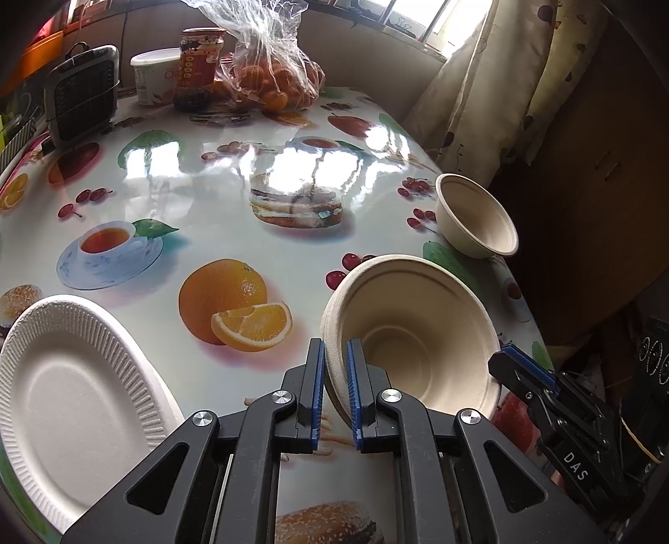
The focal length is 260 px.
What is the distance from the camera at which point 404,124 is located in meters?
0.674

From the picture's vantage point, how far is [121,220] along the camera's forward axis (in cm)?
16.4

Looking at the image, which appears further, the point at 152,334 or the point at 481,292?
the point at 481,292

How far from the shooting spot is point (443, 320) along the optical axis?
174mm

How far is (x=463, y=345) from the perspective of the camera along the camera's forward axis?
0.540ft

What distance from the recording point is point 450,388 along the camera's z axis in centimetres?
15.9

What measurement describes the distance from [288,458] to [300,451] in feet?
0.287

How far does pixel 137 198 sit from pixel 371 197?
0.254m

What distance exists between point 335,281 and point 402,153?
294mm

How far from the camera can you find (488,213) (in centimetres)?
30.3

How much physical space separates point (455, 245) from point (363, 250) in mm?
117

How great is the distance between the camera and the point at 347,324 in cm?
15.3

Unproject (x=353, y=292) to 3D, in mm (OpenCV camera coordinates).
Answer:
(12, 7, 148)

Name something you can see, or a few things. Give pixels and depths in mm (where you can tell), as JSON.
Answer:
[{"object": "tan bowl", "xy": [412, 335], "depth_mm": 184}, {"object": "white ribbed plate", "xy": [75, 402]}, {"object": "fruit-print tablecloth", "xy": [209, 234], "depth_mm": 190}]

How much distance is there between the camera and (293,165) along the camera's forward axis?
273mm

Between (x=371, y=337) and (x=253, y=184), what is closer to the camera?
(x=371, y=337)

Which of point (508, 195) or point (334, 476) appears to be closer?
point (334, 476)

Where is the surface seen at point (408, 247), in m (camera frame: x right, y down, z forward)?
(0.080, -0.035, 0.264)
